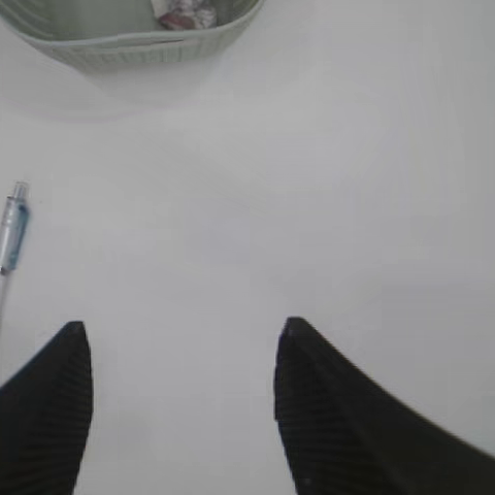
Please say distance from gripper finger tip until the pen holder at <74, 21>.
0.288 m
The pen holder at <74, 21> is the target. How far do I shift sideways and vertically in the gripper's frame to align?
left by 0.066 m, up by 0.058 m
